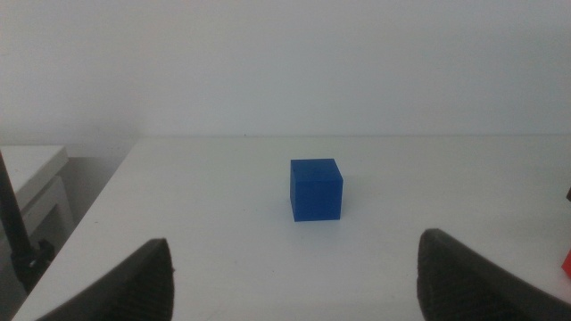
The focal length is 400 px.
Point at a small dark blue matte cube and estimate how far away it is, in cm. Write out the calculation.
Position in the image: (316, 179)
Edge pixels: (316, 160), (316, 219)
Apparent size = 219 - 160 = 59 px
Actual size: about 6.6 cm
Depth = focal length * actual size / apparent size = 400 * 6.6 / 59 = 44.7 cm
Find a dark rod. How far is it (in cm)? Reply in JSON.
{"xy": [12, 222], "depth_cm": 45.4}
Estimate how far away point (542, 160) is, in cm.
57.1
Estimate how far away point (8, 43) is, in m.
0.58
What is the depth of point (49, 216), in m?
0.61
